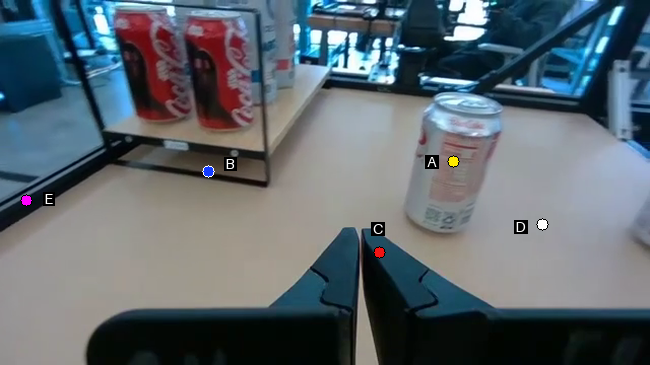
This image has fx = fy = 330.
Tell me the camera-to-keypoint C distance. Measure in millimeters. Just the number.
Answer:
85
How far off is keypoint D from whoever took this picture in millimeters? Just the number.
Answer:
349
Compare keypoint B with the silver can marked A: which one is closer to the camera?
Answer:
silver can marked A
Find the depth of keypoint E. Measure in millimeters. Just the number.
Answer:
315
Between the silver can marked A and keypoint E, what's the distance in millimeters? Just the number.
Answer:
402
